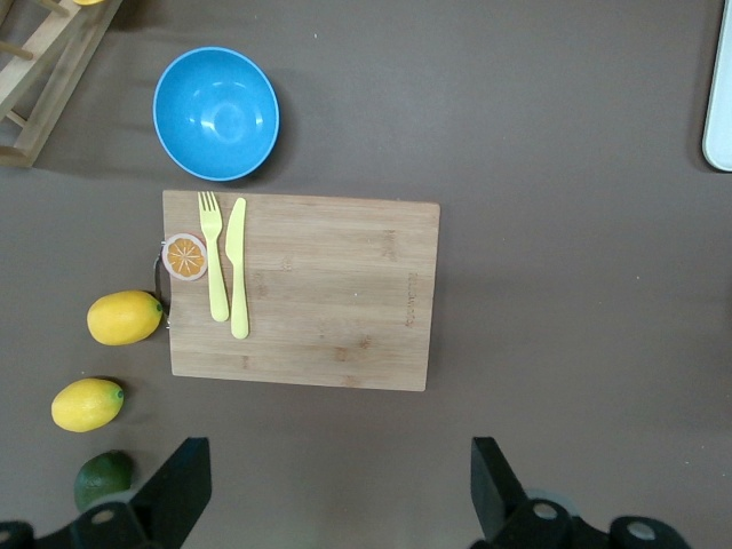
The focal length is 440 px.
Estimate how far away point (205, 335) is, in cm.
56.7
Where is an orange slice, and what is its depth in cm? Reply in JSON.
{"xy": [184, 251], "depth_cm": 54.1}
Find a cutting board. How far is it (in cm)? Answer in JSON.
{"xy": [339, 269], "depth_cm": 54.3}
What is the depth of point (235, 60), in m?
0.463
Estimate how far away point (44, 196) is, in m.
0.543
